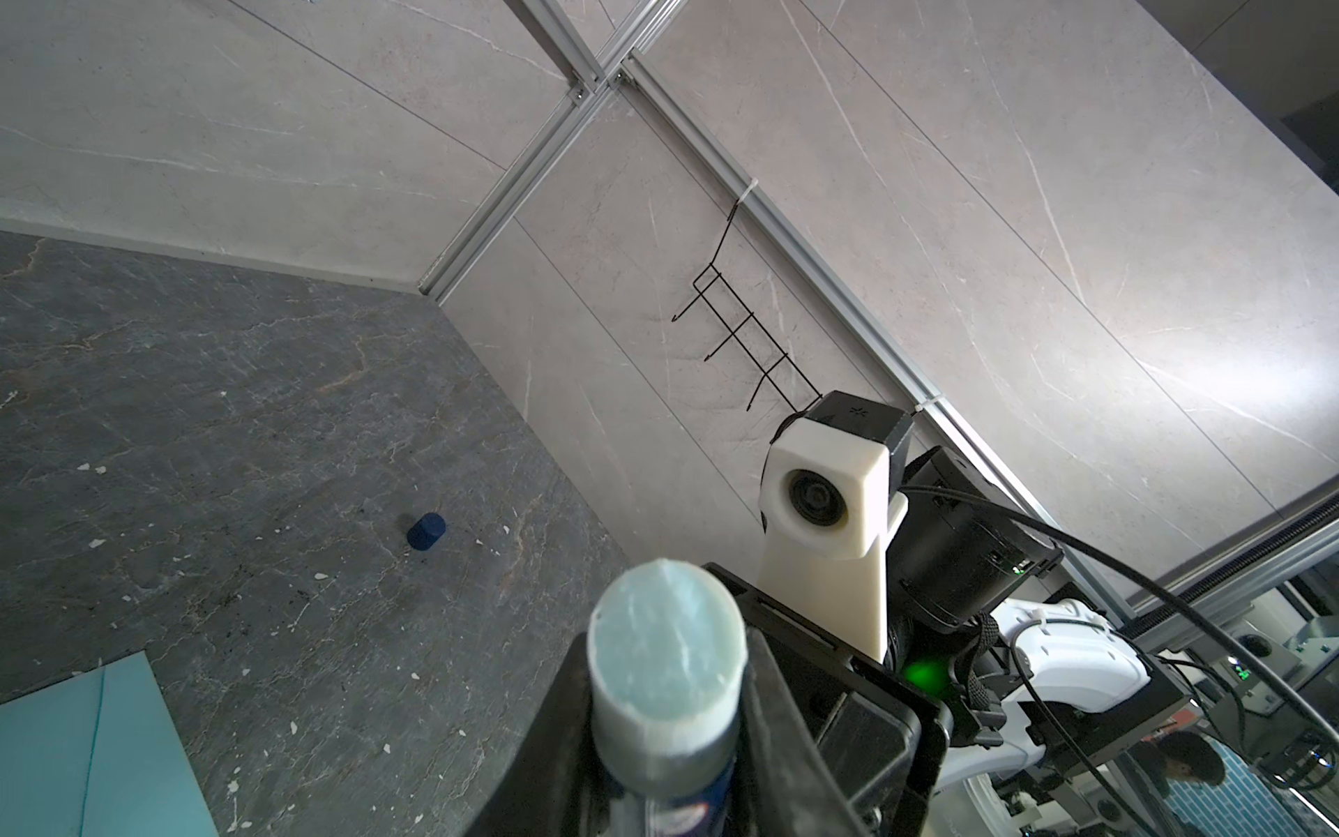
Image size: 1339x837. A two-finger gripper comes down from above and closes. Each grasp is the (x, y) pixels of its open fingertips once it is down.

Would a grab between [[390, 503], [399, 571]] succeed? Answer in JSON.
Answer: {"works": false, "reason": "misses"}

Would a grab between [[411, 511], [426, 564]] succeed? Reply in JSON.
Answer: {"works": true}

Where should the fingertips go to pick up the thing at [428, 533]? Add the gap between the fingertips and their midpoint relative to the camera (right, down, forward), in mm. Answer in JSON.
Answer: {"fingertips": [[404, 520], [440, 552]], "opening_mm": 45, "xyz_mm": [-241, 128, 456]}

